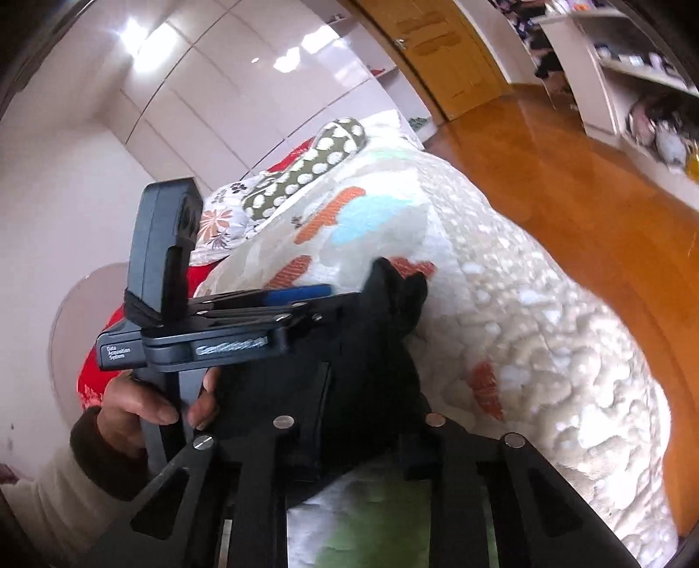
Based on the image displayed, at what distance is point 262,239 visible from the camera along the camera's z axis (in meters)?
0.563

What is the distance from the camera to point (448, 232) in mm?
219

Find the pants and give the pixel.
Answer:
(371, 349)

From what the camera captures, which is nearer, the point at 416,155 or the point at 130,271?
the point at 130,271

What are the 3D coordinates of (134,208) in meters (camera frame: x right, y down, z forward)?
(-2.038, -0.852, 1.727)

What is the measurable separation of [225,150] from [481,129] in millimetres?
2149

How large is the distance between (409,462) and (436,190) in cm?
30.6

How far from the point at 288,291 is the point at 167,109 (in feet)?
8.907

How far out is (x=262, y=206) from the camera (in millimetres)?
722

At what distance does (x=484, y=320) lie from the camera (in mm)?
143

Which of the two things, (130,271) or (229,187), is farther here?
(229,187)

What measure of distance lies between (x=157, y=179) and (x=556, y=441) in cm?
312.8

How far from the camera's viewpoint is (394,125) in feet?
3.315

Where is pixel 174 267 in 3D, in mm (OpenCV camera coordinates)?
(-99, -19, 122)

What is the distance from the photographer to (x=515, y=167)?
43.09 inches

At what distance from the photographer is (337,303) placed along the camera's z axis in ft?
0.552

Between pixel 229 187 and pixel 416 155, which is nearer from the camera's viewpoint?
pixel 416 155

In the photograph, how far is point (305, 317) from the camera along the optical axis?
15.0cm
